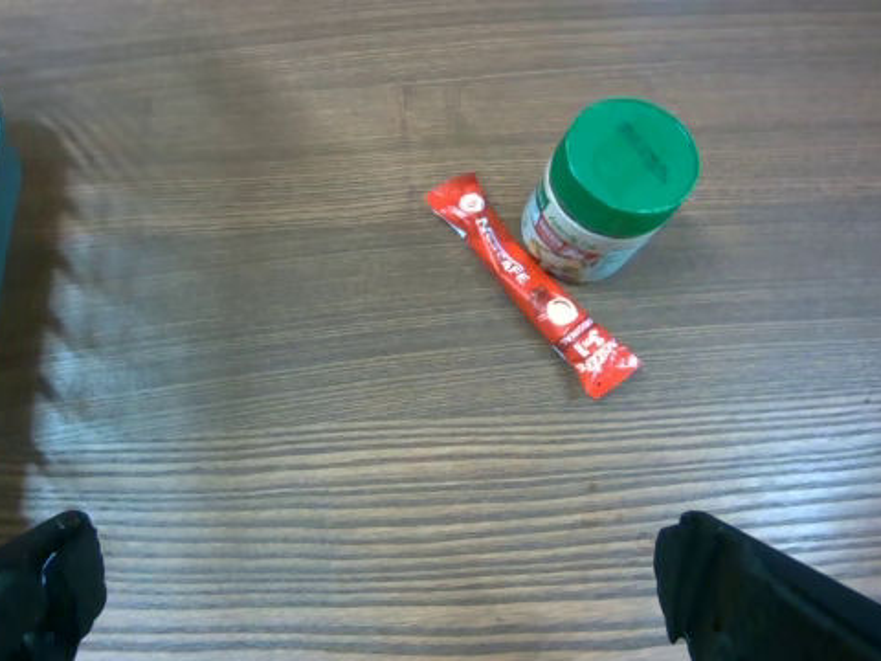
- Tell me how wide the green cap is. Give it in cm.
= 6.2
